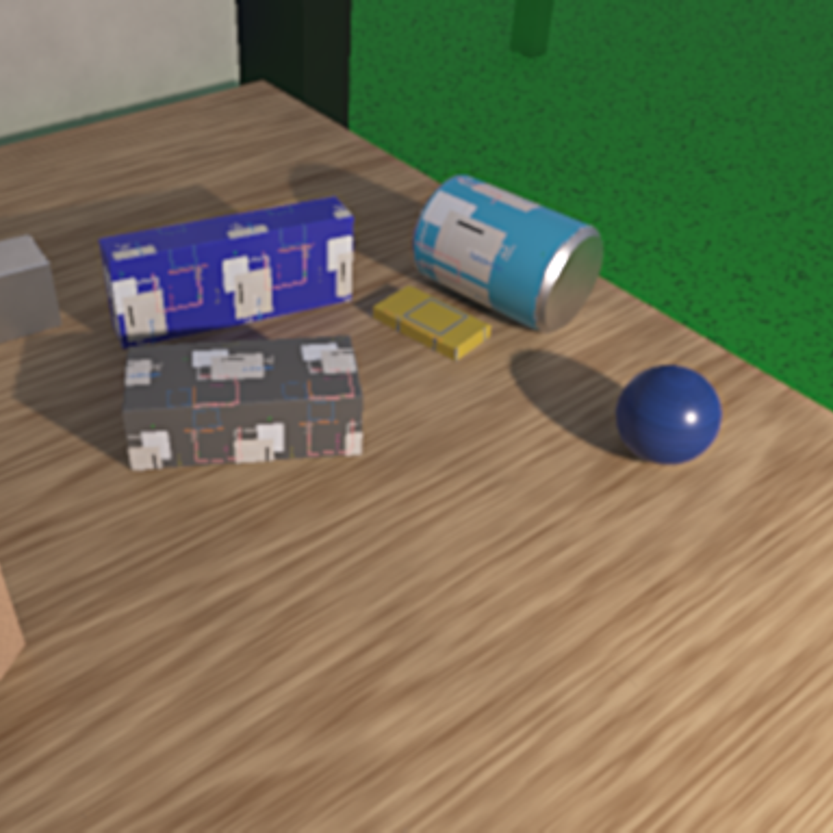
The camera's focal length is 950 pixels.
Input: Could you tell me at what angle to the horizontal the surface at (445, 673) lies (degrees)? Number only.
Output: 0
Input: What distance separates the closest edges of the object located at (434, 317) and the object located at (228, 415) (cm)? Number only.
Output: 7
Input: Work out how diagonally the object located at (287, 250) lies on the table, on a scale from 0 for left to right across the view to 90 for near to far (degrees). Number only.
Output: 26
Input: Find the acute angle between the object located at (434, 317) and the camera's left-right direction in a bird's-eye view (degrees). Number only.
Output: 39
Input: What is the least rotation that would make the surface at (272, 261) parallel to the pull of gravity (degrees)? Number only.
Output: 0
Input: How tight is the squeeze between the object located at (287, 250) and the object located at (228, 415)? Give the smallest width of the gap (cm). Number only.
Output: 6
